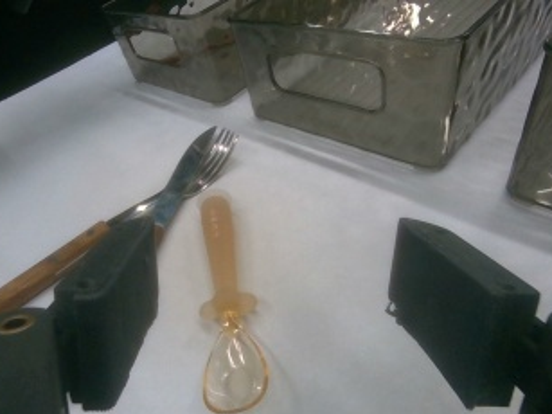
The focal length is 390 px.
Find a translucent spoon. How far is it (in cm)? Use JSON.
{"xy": [234, 382], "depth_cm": 16.7}
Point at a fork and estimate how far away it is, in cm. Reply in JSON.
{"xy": [209, 152], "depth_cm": 28.4}
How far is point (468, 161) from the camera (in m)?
0.223
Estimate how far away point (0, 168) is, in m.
0.353
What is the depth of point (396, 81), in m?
0.199
